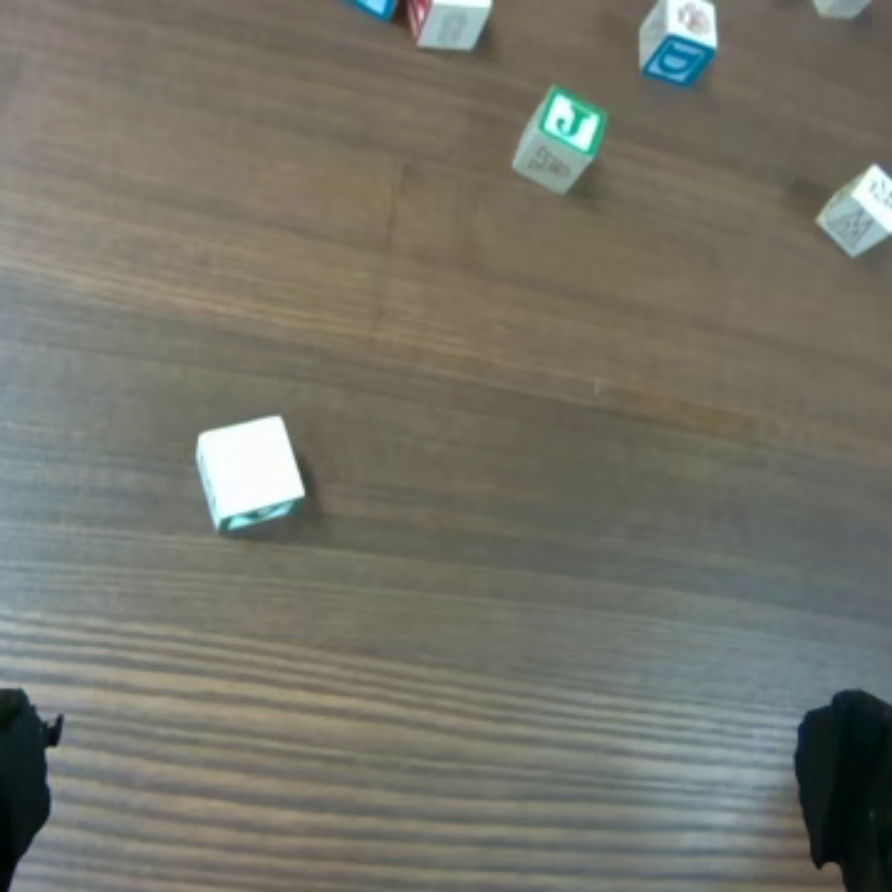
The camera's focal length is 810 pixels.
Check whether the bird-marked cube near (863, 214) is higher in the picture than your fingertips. yes
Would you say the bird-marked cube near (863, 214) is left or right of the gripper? right
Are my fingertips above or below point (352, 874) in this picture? above
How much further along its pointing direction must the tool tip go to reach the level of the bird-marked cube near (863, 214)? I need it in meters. 0.363
